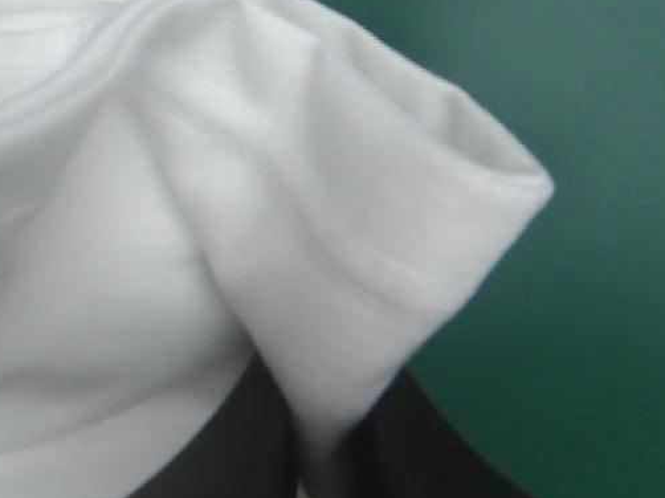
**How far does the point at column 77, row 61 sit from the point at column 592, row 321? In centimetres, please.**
Roughly 13.1 centimetres

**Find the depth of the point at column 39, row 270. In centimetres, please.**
Roughly 12.7 centimetres

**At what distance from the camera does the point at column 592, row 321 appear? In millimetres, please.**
Roughly 165 millimetres

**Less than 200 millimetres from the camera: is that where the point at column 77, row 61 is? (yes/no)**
Yes

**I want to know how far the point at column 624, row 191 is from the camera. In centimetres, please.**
Roughly 15.3 centimetres

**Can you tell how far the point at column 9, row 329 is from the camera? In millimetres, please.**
Roughly 128 millimetres

